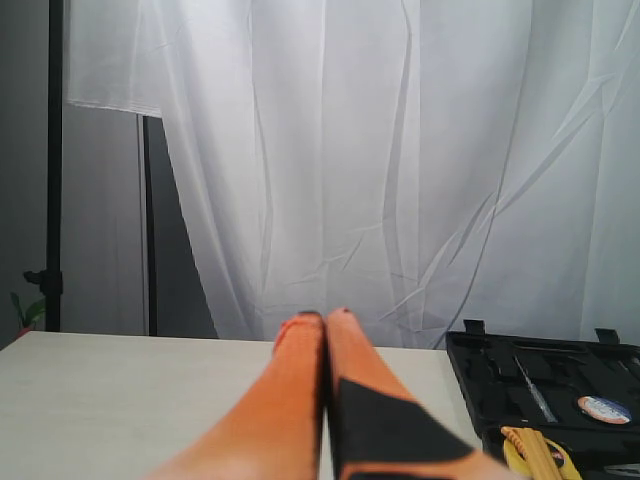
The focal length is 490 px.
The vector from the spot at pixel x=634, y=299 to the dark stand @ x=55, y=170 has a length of 856mm.
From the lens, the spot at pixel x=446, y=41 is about 635mm away.
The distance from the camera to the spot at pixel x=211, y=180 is 714mm.
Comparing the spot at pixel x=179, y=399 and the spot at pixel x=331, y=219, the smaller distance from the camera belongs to the spot at pixel x=179, y=399.
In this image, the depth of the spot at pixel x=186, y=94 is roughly 688mm.
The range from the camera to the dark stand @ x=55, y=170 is 743mm.
